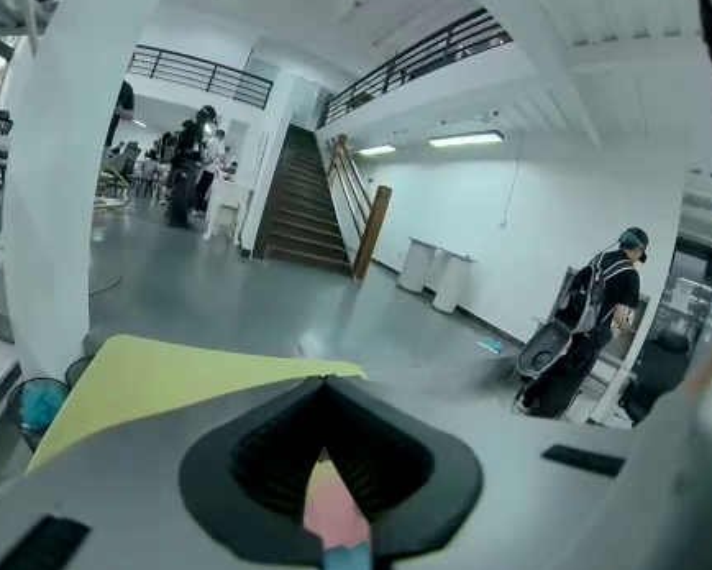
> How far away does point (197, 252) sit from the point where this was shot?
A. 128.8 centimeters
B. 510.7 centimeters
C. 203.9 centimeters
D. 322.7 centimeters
C.
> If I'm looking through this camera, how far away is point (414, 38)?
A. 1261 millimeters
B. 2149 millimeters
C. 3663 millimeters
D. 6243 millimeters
C.
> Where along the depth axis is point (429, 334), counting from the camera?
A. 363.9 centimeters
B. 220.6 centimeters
B.
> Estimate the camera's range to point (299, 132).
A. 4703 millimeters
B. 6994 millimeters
A.
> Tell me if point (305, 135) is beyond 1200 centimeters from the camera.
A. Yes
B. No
B.
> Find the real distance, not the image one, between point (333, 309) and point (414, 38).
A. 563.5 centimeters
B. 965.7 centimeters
A.
